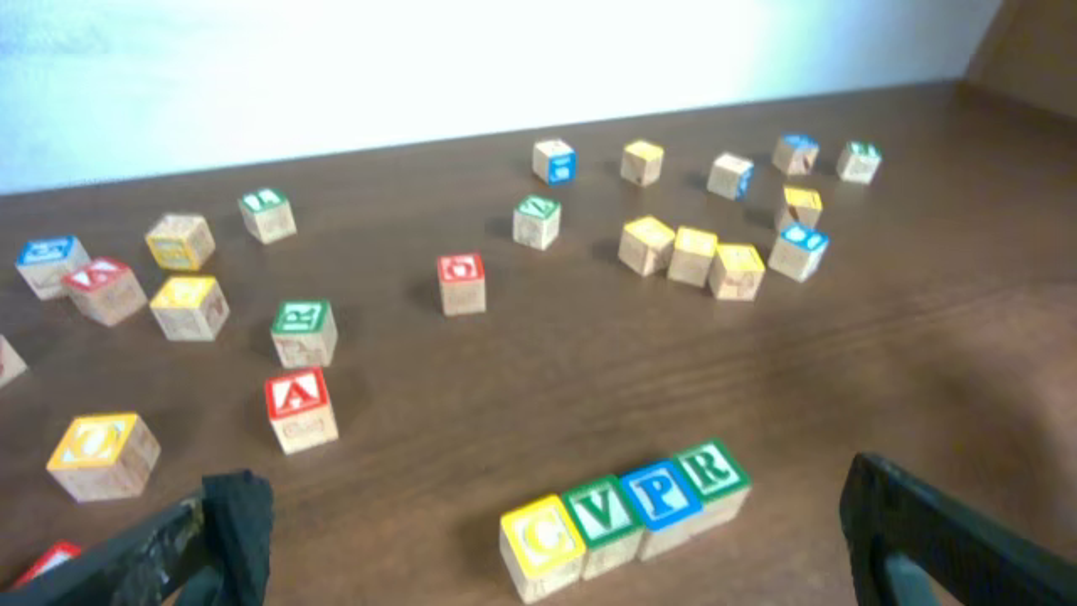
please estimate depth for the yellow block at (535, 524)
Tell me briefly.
24.7 centimetres or so.
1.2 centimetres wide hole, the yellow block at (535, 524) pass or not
No
